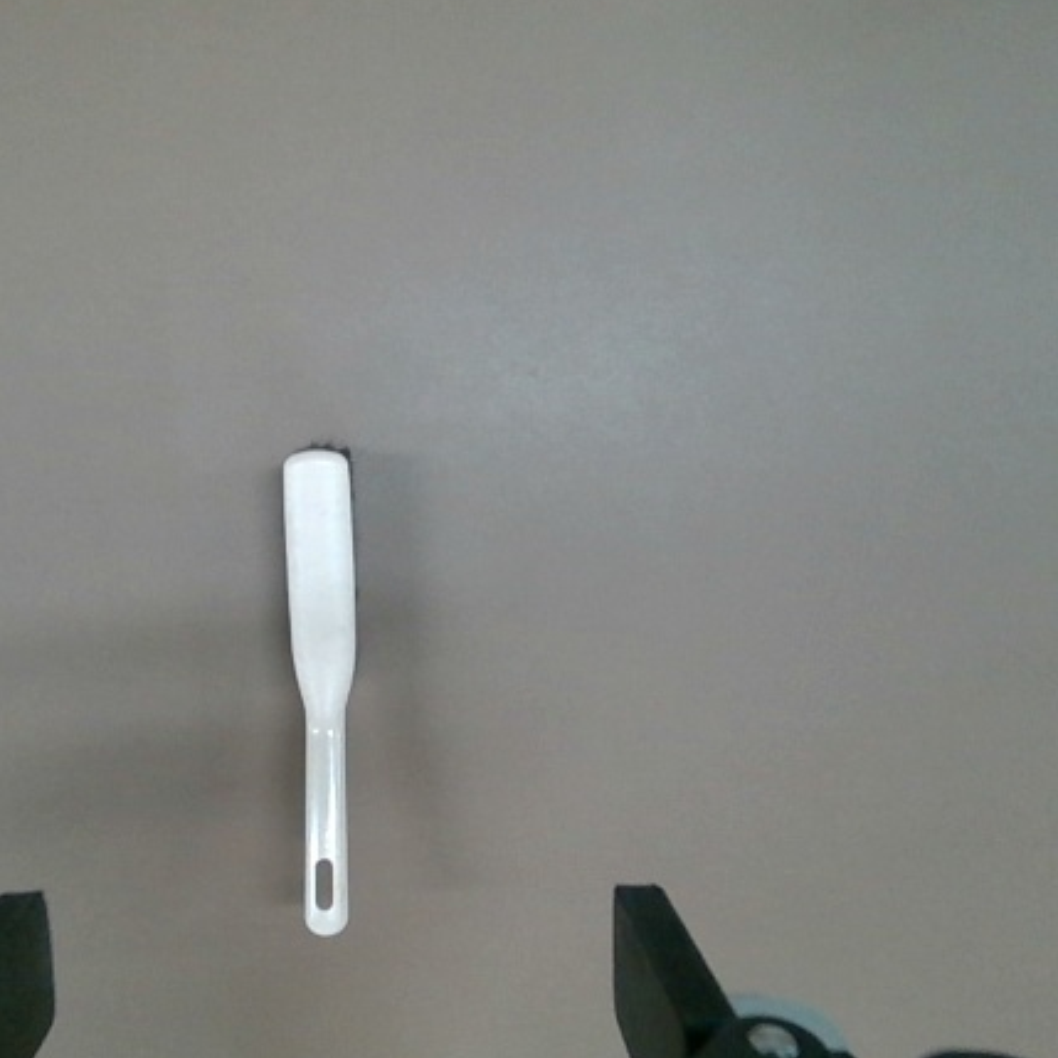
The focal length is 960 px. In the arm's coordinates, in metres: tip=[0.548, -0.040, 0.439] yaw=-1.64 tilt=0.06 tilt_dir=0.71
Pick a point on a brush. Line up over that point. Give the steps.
Brush: pixel (316, 630)
Going straight down, the gripper lands at: (402, 598)
Gap right in the picture ≈ -0.050 m
Gap up in the picture ≈ -0.014 m
Picture right, in the arm's axes = (cos(yaw), sin(yaw)) = (cos(-1.64), sin(-1.64)) = (-0.069, -0.998)
Picture up, in the arm's axes = (-sin(yaw), cos(yaw)) = (0.998, -0.069)
Move = gap right × picture right + gap up × picture up = -0.050 × (-0.069, -0.998) + (-0.014) × (0.998, -0.069) = (-0.011, 0.051) m
New position = tip + move = (0.548, -0.040) + (-0.011, 0.051) = (0.537, 0.011) m
Distance to move = √((-0.011)² + 0.051²) = 0.052 m
Lined up before the move (within 0.02 m)? 0.052 ≥ 0.02, so no
